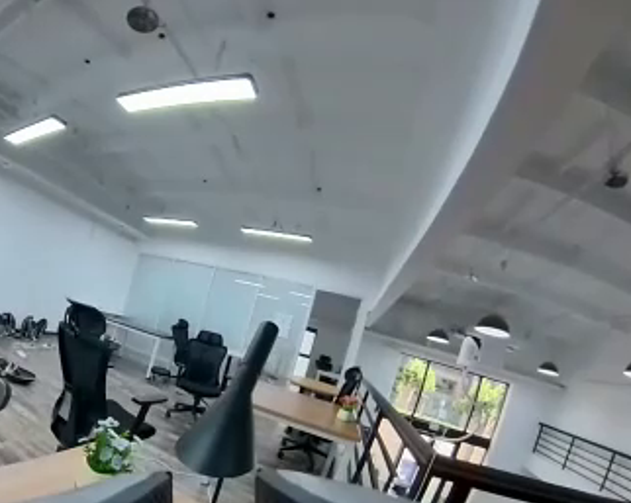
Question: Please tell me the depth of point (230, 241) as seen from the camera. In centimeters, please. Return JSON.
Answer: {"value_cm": 586.7}

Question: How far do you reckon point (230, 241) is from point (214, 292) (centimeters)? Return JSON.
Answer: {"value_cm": 109.8}

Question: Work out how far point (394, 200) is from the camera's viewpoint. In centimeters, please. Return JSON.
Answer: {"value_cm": 440.5}

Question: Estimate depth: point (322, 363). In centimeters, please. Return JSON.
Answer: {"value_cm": 524.9}

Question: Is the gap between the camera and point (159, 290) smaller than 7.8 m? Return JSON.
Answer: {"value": true}

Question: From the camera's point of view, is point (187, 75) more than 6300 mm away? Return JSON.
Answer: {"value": false}

